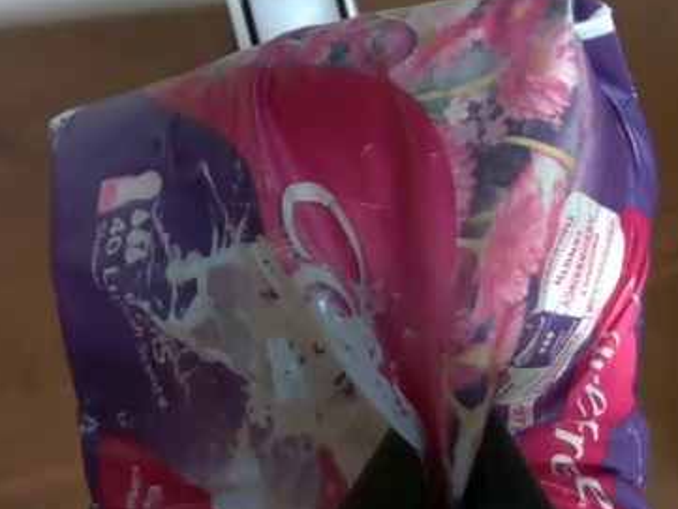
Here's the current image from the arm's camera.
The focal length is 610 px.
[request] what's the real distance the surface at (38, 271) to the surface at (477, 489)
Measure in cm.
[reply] 41.3
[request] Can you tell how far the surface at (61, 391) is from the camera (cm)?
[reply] 40.7
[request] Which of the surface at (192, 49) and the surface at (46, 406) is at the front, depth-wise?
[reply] surface at (46, 406)
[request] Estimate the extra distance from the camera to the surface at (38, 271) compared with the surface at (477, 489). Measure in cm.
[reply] 35.7
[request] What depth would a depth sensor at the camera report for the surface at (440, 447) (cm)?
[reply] 7.7
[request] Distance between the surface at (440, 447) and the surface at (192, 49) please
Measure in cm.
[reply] 47.1
